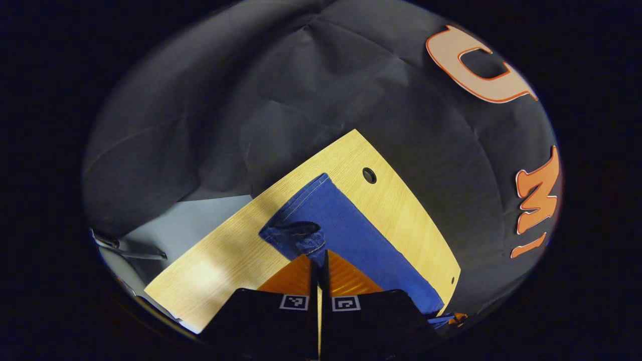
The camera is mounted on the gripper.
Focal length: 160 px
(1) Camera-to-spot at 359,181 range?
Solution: 45.4 centimeters.
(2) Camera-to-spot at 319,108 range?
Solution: 52.6 centimeters.
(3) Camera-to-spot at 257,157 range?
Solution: 68.3 centimeters.
